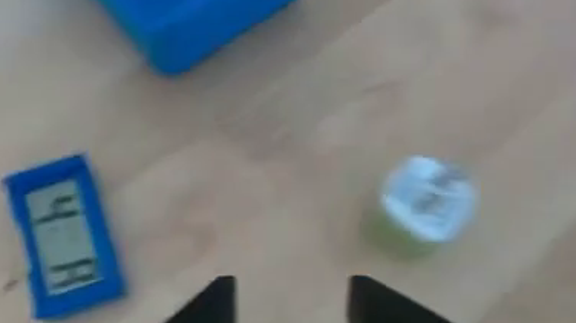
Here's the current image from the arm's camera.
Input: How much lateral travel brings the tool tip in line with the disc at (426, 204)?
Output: 5.8cm to the right or so.
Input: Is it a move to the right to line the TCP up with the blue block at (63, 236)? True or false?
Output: False.
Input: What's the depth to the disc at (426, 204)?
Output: 18.4cm from the camera.
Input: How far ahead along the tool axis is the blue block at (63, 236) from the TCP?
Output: 9.3cm along the approach axis.
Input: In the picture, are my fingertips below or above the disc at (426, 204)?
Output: In the picture, the fingertips are below the disc at (426, 204).
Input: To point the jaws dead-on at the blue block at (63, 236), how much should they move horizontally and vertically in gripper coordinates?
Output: It's 8.5cm to the left and 2.7cm down in the gripper's frame.
